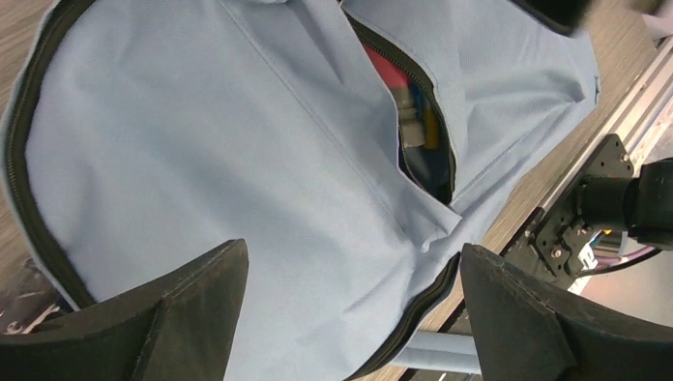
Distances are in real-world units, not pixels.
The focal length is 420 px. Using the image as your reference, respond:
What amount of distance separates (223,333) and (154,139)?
0.482 ft

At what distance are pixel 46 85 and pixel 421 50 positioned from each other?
194 millimetres

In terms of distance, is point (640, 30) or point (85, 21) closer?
point (85, 21)

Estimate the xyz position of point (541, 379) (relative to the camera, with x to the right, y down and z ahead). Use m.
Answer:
(0.041, 0.038, 0.081)

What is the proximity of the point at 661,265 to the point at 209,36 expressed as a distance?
2.233ft

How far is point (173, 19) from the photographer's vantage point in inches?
9.16

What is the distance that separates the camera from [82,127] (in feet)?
0.717

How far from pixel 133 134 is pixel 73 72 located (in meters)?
0.040

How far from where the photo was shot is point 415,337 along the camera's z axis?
398 mm

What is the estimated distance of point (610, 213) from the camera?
1.469 feet

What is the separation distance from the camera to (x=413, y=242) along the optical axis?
0.307m

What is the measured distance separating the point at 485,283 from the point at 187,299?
7.9 centimetres

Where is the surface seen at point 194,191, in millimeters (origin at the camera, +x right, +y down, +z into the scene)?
(-80, 1, 242)

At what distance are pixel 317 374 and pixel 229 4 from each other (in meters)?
0.235

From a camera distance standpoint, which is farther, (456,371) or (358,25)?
(456,371)

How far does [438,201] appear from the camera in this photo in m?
0.290

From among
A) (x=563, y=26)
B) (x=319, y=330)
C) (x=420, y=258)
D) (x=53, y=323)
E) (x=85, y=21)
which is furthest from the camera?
(x=420, y=258)

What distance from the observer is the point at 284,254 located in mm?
266

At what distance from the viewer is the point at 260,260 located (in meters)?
0.256

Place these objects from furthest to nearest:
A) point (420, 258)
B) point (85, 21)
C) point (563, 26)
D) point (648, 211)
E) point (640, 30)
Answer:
point (640, 30), point (648, 211), point (420, 258), point (85, 21), point (563, 26)

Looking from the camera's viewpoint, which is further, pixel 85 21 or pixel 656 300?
pixel 656 300

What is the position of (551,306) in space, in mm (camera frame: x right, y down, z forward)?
(44, 24, 82)

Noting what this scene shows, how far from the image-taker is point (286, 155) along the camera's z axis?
27.3cm
